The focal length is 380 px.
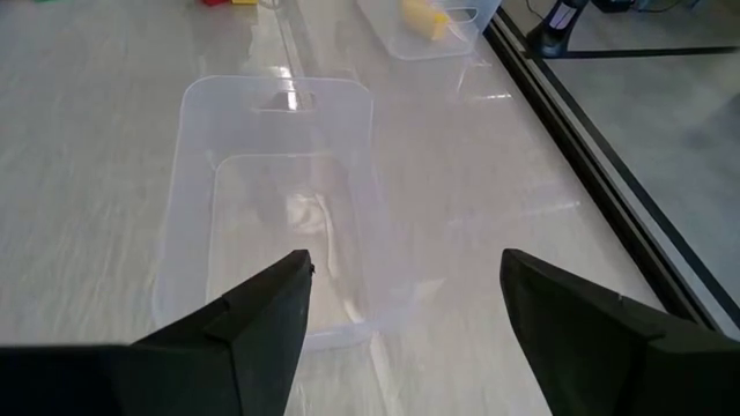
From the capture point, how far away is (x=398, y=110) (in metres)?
0.413

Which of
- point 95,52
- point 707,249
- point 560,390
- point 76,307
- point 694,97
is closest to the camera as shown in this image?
point 560,390

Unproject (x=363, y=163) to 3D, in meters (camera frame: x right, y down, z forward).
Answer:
(-0.005, -0.044, 0.364)

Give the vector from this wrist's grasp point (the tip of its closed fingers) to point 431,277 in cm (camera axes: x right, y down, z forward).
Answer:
(4.1, 3.7, 19.8)

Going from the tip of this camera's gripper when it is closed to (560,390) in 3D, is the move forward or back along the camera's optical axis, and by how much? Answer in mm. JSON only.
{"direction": "back", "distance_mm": 31}

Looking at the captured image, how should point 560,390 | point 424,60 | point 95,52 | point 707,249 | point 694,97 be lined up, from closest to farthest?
1. point 560,390
2. point 95,52
3. point 424,60
4. point 707,249
5. point 694,97

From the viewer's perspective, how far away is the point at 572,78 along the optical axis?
2.213m

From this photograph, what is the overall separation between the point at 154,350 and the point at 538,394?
0.959 feet

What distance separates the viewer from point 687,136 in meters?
2.043

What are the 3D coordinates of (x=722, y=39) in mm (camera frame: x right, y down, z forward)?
(2624, -1261, 2777)

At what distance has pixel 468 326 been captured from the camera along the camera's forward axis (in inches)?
11.39

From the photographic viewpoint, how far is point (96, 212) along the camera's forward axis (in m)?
0.293

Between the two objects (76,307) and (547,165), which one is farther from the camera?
(547,165)

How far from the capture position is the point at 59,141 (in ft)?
1.060

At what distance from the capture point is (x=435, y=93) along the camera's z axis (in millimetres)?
440

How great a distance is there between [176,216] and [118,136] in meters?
0.133

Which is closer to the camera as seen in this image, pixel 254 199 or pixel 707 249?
pixel 254 199

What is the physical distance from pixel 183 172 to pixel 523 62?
41.4 cm

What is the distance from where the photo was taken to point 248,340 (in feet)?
0.223

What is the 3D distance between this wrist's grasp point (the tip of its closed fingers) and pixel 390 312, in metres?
0.181

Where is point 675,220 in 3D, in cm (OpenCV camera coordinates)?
(138.8, 4.8, 168.3)

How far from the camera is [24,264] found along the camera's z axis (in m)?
0.263

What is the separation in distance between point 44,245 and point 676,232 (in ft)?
6.912

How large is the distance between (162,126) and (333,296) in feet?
0.750

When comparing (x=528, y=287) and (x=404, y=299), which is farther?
(x=404, y=299)

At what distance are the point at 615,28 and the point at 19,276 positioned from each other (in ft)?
11.126

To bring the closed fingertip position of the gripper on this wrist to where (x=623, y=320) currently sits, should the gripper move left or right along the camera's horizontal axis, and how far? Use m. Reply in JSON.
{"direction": "right", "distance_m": 0.033}
